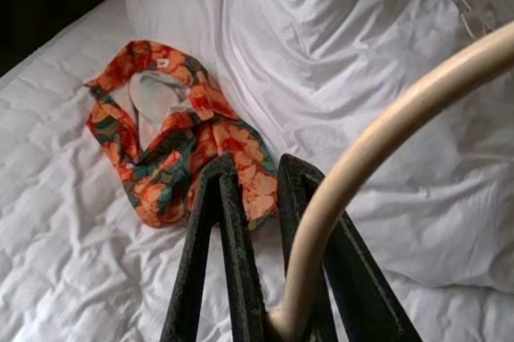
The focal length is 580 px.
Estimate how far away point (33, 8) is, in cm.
188.1
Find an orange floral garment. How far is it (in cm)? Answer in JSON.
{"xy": [172, 131], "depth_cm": 89.8}
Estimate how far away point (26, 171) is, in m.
0.929
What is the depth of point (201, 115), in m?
0.933
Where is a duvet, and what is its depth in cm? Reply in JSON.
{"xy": [445, 139], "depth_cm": 85.0}
